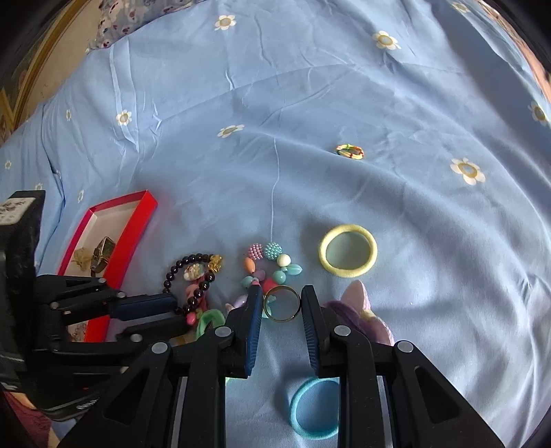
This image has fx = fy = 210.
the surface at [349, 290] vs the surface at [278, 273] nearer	The surface at [349, 290].
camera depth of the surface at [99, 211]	29.3 centimeters.
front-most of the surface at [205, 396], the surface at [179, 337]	The surface at [205, 396].
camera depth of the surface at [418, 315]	10.3 centimeters.
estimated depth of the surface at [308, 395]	9.2 centimeters.
